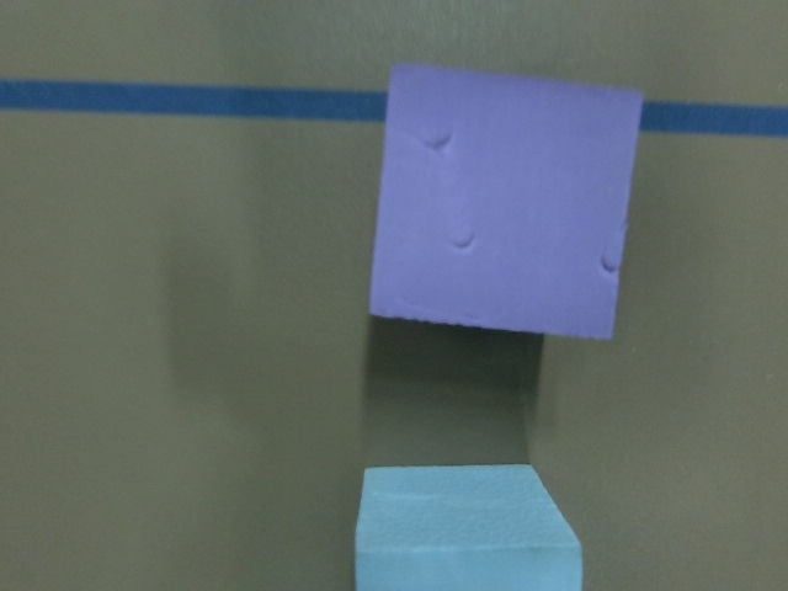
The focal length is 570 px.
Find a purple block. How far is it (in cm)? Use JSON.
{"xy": [507, 169], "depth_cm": 13.7}
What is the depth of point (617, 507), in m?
0.204
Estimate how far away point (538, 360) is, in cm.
20.1
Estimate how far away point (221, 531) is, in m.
0.205
